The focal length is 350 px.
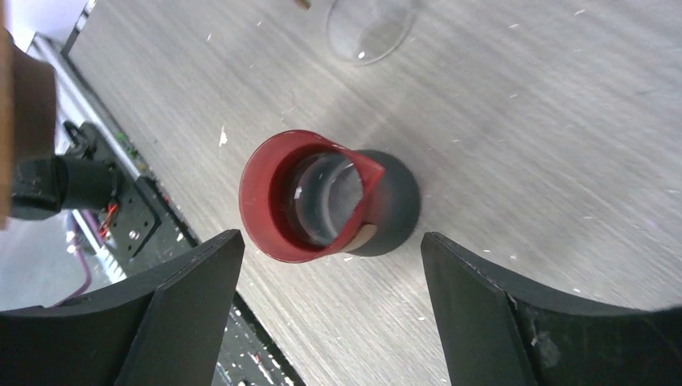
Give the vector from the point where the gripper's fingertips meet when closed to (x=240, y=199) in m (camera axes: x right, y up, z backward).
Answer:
(-0.053, 0.017, -0.055)

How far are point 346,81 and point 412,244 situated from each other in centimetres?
15.9

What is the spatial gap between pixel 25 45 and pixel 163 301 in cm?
70.1

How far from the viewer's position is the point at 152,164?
42.4 cm

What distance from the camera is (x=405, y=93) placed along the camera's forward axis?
0.297 metres

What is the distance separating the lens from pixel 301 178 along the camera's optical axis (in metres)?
0.240

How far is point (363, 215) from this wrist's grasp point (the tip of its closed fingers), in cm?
5.0

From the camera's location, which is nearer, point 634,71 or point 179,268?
point 179,268

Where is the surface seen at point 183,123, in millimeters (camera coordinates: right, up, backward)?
(-179, 86, -404)

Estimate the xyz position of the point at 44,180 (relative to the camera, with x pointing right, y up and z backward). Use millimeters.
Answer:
(-293, 17, -345)

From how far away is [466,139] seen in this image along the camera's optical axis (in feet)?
0.903

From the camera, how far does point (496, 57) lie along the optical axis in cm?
26.9

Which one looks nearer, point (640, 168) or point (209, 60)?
point (640, 168)

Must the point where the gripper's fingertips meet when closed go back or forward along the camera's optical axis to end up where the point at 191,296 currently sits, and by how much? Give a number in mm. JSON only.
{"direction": "back", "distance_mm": 50}

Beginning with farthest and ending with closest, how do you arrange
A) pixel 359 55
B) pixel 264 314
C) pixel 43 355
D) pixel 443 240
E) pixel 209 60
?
pixel 209 60, pixel 264 314, pixel 359 55, pixel 443 240, pixel 43 355

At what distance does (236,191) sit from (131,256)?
0.171 meters

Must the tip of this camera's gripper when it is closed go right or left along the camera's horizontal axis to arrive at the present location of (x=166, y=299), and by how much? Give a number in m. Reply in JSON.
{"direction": "left", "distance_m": 0.039}

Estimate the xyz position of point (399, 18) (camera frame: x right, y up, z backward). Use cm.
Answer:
(5.5, 15.7, -30.3)

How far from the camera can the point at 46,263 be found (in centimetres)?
50.1

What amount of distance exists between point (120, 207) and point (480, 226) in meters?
0.414

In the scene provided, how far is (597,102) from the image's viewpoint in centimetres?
24.1

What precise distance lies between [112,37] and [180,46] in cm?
13.4

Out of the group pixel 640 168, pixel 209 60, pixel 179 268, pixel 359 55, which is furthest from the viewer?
pixel 209 60

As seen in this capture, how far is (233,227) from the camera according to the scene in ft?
1.202

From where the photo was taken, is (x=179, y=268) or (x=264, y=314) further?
(x=264, y=314)

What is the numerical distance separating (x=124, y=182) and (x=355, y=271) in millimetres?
318

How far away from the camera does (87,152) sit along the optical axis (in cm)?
45.9
